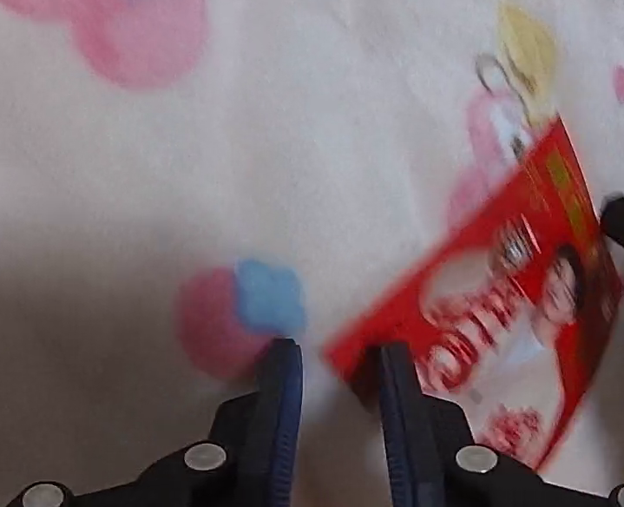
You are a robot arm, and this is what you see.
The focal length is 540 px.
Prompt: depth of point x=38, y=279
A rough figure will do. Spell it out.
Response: Nine centimetres.

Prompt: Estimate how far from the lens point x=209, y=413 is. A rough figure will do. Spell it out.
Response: Eleven centimetres.

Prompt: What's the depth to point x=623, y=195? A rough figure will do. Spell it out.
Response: Eighteen centimetres.

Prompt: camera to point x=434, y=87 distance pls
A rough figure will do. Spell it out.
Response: Fourteen centimetres.

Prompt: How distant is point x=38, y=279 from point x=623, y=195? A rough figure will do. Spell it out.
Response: Nineteen centimetres.

